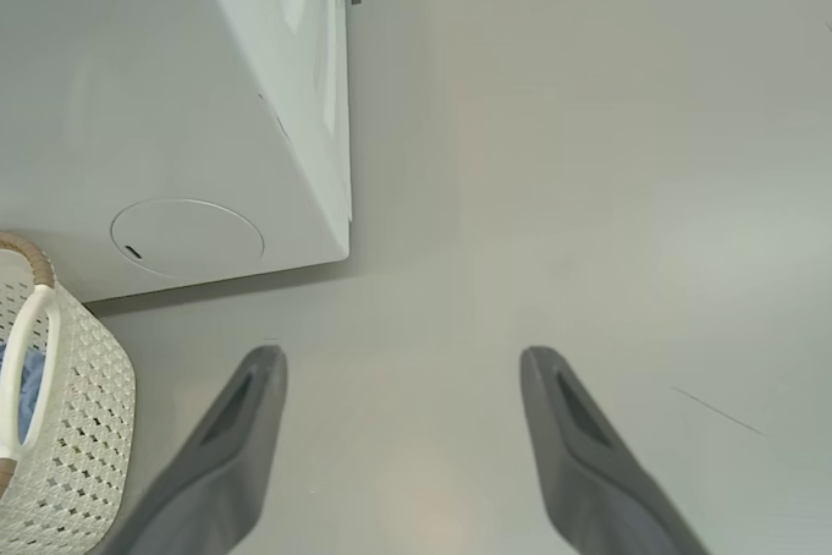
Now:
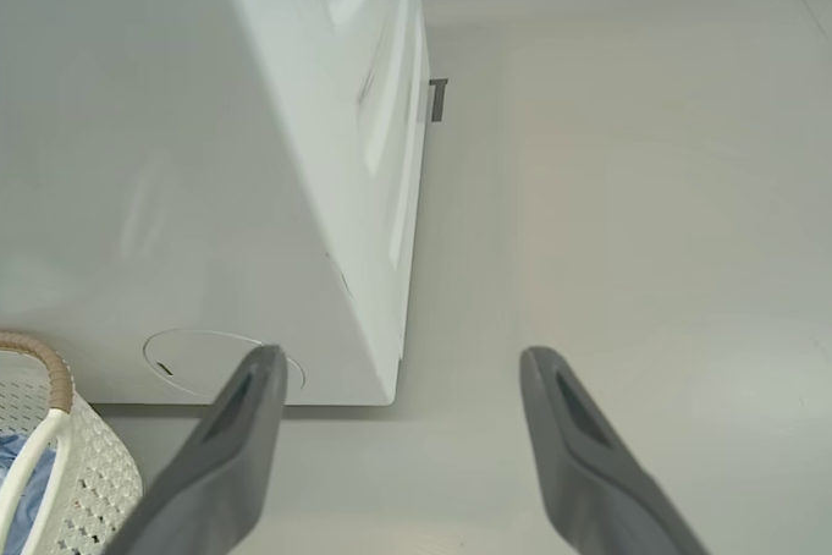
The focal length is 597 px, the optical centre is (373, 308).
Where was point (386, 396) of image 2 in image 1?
[342, 252]
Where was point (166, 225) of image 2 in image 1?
[112, 91]
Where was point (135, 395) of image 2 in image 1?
[113, 290]
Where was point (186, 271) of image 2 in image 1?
[137, 140]
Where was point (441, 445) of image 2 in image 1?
[398, 291]
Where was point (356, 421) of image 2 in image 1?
[316, 283]
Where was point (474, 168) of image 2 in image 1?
[401, 43]
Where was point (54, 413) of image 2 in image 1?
[40, 291]
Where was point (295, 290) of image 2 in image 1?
[240, 145]
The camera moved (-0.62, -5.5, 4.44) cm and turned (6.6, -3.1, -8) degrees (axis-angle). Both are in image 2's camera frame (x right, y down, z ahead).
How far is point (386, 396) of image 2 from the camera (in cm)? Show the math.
Same point in image 1: (342, 252)
Lens distortion: small
Without the rotation = (342, 252) rotated by (-6.6, 3.1, 8) degrees = (378, 319)
Shift in y = 319 - 396 = -77 px
Pixels from centre = 319 - 308 = 11 px
Depth = (focal length · move down - pixels from centre · move ahead) / shift = (597 · (-5.5) - 11 · 4.44) / (-77) = (-3283.5 - 48.84) / (-77) = -3332.34 / (-77) = 43.3 cm
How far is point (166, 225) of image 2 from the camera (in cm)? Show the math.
Same point in image 1: (112, 91)
Lens distortion: small
Without the rotation = (112, 91) rotated by (-6.6, 3.1, 8) degrees = (184, 140)
Shift in y = 140 - 225 = -85 px
Pixels from centre = 140 - 308 = -168 px
Depth = (focal length · move down - pixels from centre · move ahead) / shift = (597 · (-5.5) - (-168) · 4.44) / (-85) = (-3283.5 - (-745.92)) / (-85) = -2537.58 / (-85) = 29.9 cm
